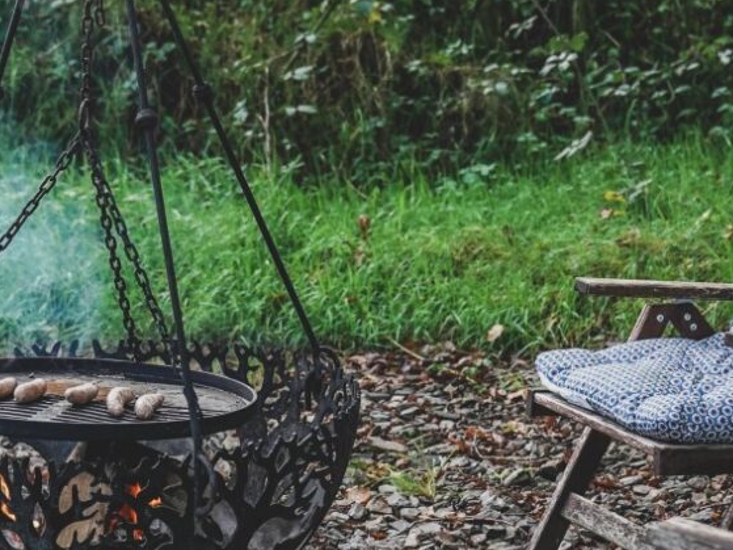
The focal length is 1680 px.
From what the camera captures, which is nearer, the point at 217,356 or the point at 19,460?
the point at 19,460

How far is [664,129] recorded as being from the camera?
304 inches

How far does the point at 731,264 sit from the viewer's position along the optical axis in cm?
627

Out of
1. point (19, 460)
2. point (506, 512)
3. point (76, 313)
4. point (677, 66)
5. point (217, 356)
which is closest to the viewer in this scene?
point (19, 460)

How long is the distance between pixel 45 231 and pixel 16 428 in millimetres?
3747

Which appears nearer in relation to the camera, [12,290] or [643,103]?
[12,290]

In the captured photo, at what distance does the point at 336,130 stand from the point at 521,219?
1.30 meters

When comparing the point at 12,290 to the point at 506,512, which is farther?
the point at 12,290

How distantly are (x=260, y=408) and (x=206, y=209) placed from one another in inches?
145

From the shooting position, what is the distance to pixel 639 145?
757 centimetres

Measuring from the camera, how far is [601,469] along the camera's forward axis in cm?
503

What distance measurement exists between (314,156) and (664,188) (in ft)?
5.49

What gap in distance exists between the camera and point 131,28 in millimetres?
3073

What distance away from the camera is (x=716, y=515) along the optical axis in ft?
15.2

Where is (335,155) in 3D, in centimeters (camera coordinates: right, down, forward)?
(-15, -55, 777)

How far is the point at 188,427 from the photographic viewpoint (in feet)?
10.2

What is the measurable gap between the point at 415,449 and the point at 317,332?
1141mm

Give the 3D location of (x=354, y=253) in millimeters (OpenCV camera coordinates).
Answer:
(-46, -82, 6558)

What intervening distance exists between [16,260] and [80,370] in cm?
286

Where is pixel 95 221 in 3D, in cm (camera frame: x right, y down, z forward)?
(-108, -22, 671)

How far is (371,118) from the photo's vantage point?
25.7ft

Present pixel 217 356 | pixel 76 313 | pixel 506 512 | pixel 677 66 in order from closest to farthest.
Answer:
pixel 217 356
pixel 506 512
pixel 76 313
pixel 677 66

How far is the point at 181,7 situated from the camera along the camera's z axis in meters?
8.19
